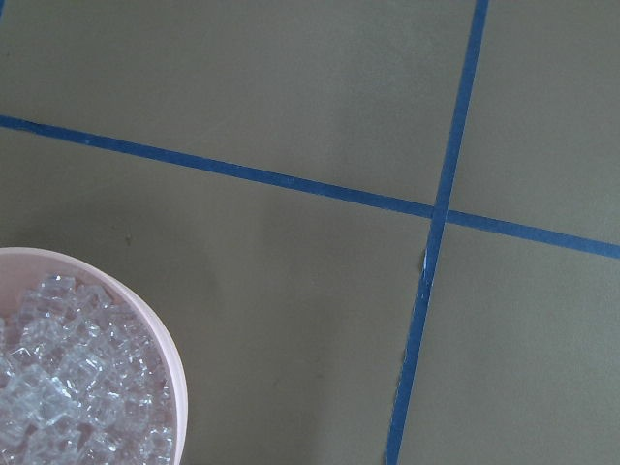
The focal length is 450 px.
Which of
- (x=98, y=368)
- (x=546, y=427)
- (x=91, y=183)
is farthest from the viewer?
(x=91, y=183)

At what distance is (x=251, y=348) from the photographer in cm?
33.9

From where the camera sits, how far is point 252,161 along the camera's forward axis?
358 millimetres

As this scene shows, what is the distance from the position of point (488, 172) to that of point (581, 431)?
0.652 feet

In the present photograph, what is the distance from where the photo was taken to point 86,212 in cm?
35.9

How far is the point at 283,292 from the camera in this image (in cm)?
34.3

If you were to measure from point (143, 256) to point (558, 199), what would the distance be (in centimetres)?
32.3

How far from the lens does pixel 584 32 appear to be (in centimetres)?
35.7

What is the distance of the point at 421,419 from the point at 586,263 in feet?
0.553

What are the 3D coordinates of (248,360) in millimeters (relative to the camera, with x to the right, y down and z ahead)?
(-47, 98, 338)

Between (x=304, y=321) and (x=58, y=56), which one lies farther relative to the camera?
(x=58, y=56)

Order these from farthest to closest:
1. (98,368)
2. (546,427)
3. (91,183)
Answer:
1. (91,183)
2. (546,427)
3. (98,368)

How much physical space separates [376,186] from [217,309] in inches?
6.12

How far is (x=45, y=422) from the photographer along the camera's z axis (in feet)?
0.958

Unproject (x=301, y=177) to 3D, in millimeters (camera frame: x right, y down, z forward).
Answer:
(-7, -42, 354)

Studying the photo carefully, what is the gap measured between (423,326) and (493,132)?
0.528 ft

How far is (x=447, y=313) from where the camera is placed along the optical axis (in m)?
0.334

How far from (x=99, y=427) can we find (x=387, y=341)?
0.673 feet

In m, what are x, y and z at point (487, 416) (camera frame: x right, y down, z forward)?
(0.128, 0.134, 0.324)

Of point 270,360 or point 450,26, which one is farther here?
point 450,26

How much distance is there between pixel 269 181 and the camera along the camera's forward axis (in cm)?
35.5

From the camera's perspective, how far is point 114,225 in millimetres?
357
